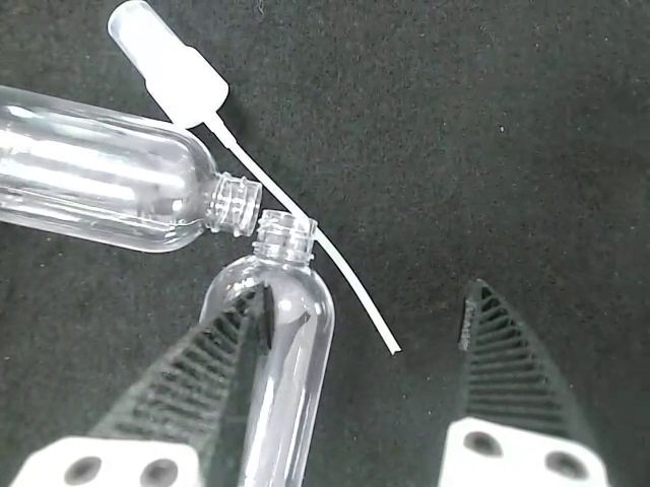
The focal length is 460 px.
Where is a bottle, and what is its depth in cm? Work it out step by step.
Location: (91, 172)
Endpoints: (108, 244), (136, 116)
Span in pixels = √((136 − 108)² + (244 − 116)²) = 131 px
Actual span ≈ 4.2 cm
Distance = focal length × actual span / span in pixels = 460 × 4.2 / 131 = 14.7 cm
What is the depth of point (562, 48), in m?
0.19
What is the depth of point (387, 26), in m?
0.19
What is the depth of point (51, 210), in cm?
14.2
